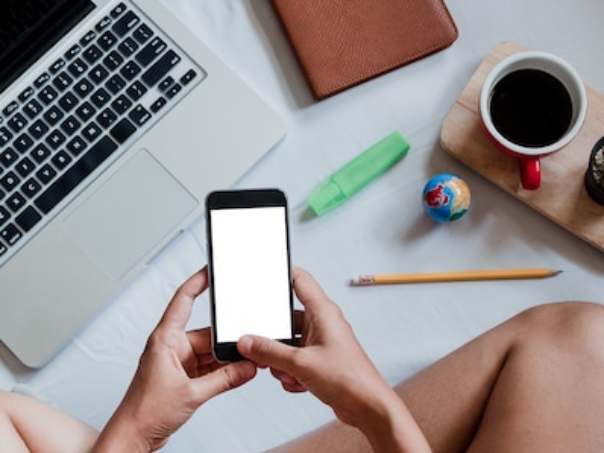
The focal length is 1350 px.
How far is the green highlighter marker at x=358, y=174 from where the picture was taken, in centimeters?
~121.0 centimetres
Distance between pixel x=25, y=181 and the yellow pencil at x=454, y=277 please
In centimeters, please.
~39.0 centimetres
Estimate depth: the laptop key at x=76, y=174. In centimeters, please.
~119.7 centimetres
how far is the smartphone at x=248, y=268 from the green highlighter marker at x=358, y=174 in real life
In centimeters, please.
~20.0 centimetres
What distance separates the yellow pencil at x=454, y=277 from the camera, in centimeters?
~119.8 centimetres
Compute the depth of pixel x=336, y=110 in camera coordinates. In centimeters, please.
~122.6 centimetres
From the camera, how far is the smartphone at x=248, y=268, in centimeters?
~106.3 centimetres
